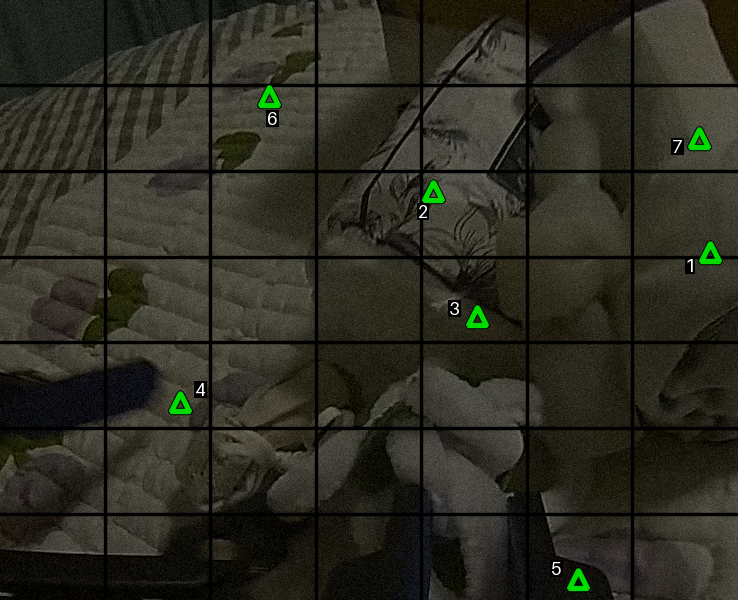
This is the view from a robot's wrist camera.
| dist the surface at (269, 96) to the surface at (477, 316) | 27 cm. |
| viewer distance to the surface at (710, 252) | 12 cm. |
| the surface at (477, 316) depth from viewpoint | 16 cm. |
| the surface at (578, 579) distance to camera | 9 cm. |
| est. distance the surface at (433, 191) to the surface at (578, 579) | 10 cm. |
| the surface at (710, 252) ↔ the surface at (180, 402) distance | 19 cm. |
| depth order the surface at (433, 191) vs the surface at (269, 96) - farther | The surface at (269, 96). |
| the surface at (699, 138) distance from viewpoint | 14 cm. |
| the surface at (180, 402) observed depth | 24 cm. |
